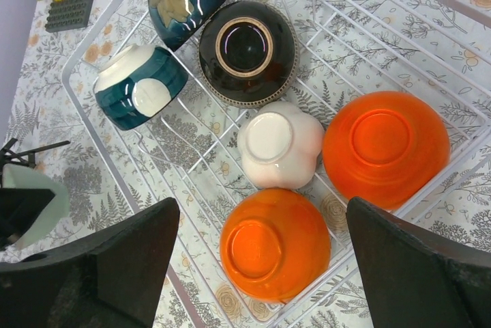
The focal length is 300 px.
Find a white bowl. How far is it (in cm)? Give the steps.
Pixel: (279, 138)
Edges: (278, 187), (282, 101)
Apparent span = √((282 - 278)² + (187 - 101)²) = 86 px
Physical span ≈ 8.9 cm
Distance from the camera = focal length × physical span / apparent span = 300 × 8.9 / 86 = 31.0 cm
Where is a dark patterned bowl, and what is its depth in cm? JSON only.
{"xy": [247, 44], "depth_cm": 27.0}
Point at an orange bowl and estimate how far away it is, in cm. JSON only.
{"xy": [276, 245], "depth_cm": 25.4}
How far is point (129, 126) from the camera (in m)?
0.34
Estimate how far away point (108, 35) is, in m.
0.54
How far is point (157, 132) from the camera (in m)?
0.45
